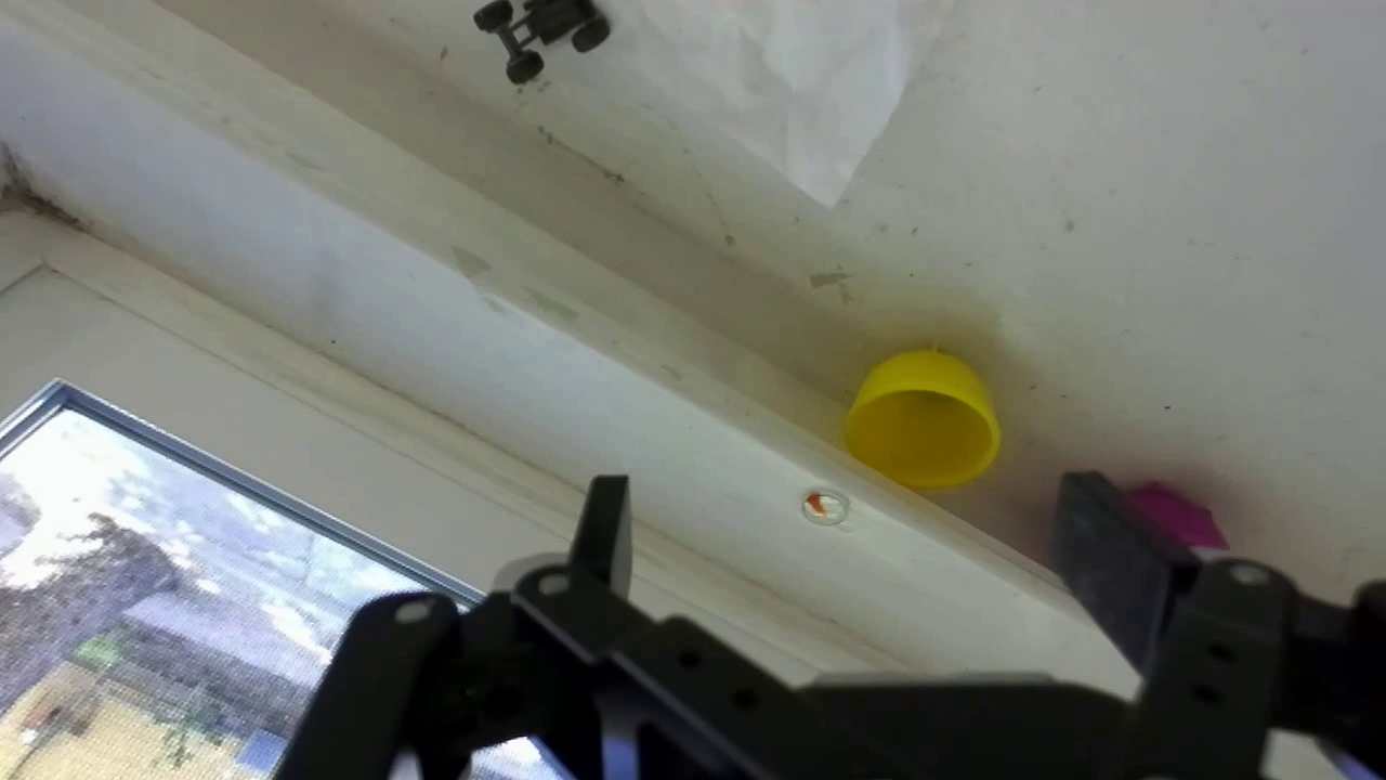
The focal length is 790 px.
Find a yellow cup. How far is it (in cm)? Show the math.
Position in the image: (924, 423)
Opposite edges: (861, 382), (993, 461)
Span in pixels = sqrt((993 - 861)**2 + (461 - 382)**2) = 154 px
True span ~ 6.0 cm
Distance = focal length * true span / span in pixels = 790 * 6.0 / 154 = 30.8 cm
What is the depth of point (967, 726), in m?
0.089
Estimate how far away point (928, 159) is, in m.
0.268
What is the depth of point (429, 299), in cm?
27.4
